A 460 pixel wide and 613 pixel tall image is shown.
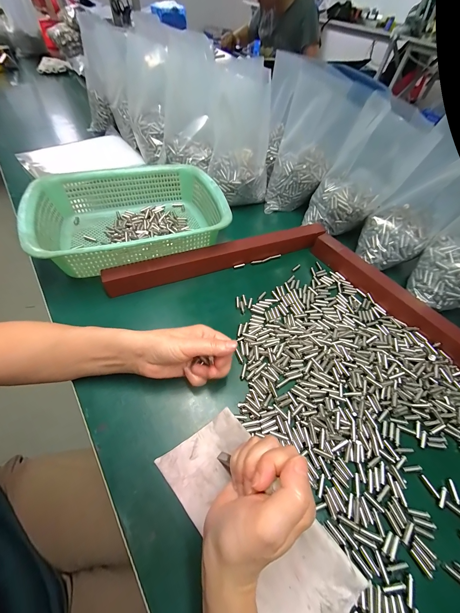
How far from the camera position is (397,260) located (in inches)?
15.91

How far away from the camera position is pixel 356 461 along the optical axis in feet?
0.819

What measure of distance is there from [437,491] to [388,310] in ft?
0.773

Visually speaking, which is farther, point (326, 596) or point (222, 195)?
point (222, 195)

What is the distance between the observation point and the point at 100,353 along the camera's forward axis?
0.837 feet

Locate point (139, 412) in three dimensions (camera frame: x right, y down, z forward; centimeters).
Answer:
(-10.4, 12.1, 26.7)

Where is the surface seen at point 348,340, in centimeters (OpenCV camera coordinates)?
(17.3, 5.0, 34.2)

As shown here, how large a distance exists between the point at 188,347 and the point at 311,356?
173 mm

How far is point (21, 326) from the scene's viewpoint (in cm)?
27.2

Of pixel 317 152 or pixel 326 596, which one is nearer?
pixel 326 596

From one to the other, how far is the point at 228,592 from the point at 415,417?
0.270 m

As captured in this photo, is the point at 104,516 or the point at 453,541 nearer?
the point at 453,541

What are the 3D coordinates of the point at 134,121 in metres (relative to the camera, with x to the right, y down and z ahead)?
(-0.228, -0.444, 0.557)

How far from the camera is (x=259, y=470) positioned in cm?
17.3

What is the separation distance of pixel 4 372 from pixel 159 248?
0.235 m

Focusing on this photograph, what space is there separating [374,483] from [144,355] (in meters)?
0.275

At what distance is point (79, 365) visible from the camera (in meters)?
0.259

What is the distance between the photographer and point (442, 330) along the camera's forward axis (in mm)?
332

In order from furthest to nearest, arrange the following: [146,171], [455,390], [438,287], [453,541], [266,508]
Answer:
[146,171] > [438,287] > [455,390] > [453,541] > [266,508]

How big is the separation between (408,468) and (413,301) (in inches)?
9.28

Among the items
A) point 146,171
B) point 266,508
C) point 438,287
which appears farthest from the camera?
point 146,171

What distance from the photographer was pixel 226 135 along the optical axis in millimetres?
466

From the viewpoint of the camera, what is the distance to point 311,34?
102.2 centimetres
